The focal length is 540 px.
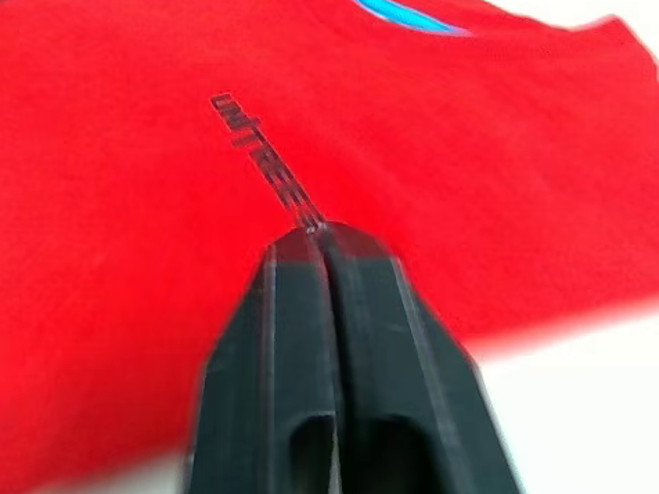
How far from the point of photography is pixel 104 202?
129 mm

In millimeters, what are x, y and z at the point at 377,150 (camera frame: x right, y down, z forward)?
(12, -25, 140)

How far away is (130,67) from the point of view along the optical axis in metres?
0.164

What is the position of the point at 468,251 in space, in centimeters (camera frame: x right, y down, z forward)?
(3.0, 0.1, 12.1)

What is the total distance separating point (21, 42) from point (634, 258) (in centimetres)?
19.4

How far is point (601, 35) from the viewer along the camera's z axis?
17.9 centimetres

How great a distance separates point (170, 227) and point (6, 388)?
0.151 feet

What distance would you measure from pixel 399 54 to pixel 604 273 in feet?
0.301

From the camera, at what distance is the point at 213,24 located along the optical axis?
0.182 meters

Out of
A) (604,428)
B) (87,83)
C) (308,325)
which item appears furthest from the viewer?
(87,83)

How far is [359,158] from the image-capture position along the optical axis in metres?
0.137

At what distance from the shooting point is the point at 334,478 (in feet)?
0.209

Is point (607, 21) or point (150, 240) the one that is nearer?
point (150, 240)

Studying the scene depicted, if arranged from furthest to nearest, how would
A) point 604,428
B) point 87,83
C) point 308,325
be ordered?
point 87,83 > point 604,428 > point 308,325

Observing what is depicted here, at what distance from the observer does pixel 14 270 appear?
117 millimetres

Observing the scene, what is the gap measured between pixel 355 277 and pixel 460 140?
86mm

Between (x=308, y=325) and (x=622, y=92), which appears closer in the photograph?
(x=308, y=325)

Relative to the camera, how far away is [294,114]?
0.149 metres

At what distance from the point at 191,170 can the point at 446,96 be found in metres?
0.077

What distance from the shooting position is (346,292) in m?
0.069

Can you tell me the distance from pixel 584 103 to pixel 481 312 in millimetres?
81

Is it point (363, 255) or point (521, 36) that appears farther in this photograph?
point (521, 36)

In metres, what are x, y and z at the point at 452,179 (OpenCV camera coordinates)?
(0.030, -0.017, 0.135)
